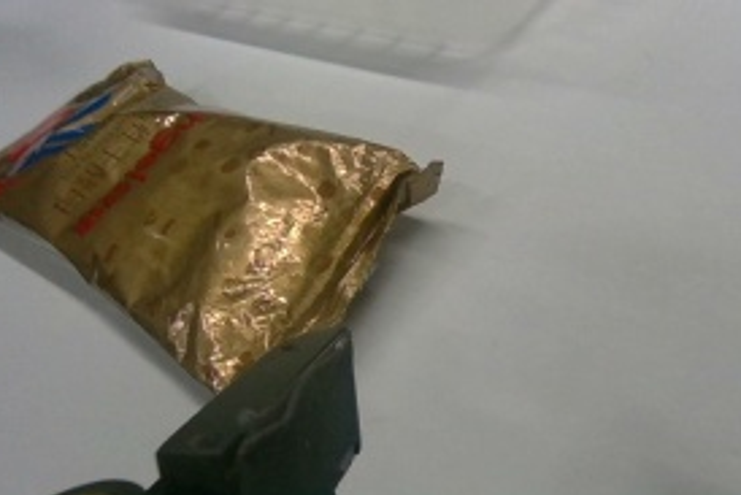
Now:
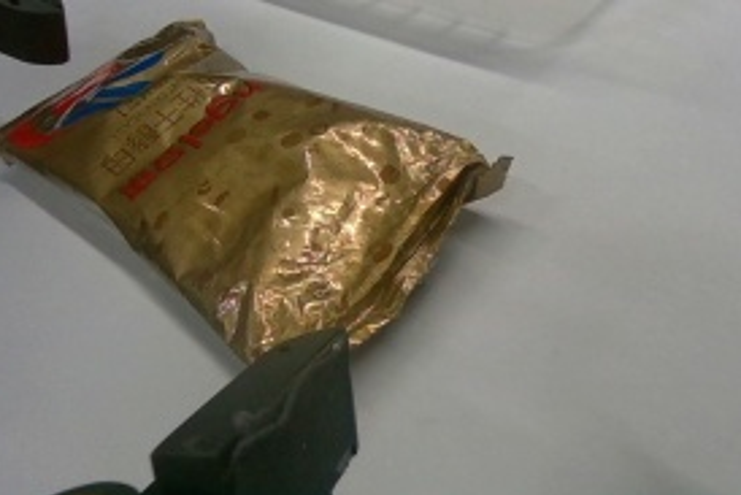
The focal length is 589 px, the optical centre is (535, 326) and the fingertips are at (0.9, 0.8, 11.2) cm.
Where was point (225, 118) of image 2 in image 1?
[168, 151]
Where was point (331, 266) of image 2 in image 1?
[274, 281]
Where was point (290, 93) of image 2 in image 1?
[230, 121]
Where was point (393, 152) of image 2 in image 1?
[328, 168]
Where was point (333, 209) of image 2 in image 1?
[274, 227]
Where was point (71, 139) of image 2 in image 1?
[25, 184]
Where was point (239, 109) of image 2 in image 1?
[181, 141]
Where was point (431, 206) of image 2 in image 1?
[367, 216]
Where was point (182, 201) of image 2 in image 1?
[130, 233]
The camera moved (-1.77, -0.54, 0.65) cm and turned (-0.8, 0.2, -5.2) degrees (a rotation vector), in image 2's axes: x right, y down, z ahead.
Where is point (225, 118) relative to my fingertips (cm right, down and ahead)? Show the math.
In image 1: (168, 151)
Lens distortion: small
Corrected for the turn = (168, 151) rotated by (0.8, -0.2, 5.2) degrees = (181, 109)
Shift in x = 181 - 225 = -44 px
Pixels from centre = 181 - 535 = -354 px
Depth = (focal length · move right - pixels from centre · move ahead) / shift = (589 · (-1.77) - (-354) · 0.65) / (-44) = (-1042.53 - (-230.1)) / (-44) = -812.43 / (-44) = 18.5 cm
Right of the camera = (x - centre x) · depth / focal length = (225 - 535) · 18.5 / 589 = -9.7 cm
Down from the camera = (y - centre y) · depth / focal length = (118 - 326) · 18.5 / 589 = -6.5 cm
Offset = (right, down, depth) - fingertips = (-9.7, -6.5, 18.5) - (0.9, 0.8, 11.2) = (-10.6, -7.3, 7.3) cm
Between the fingers? no
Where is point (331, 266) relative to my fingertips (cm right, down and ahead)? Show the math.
In image 1: (274, 281)
Lens distortion: small
Corrected for the turn = (274, 281) rotated by (0.8, -0.2, 5.2) degrees = (277, 249)
Shift in x = 277 - 331 = -54 px
Pixels from centre = 277 - 535 = -258 px
Depth = (focal length · move right - pixels from centre · move ahead) / shift = (589 · (-1.77) - (-258) · 0.65) / (-54) = (-1042.53 - (-167.7)) / (-54) = -874.83 / (-54) = 16.2 cm
Right of the camera = (x - centre x) · depth / focal length = (331 - 535) · 16.2 / 589 = -5.6 cm
Down from the camera = (y - centre y) · depth / focal length = (266 - 326) · 16.2 / 589 = -1.7 cm
Offset = (right, down, depth) - fingertips = (-5.6, -1.7, 16.2) - (0.9, 0.8, 11.2) = (-6.5, -2.5, 5.0) cm
Between the fingers? no
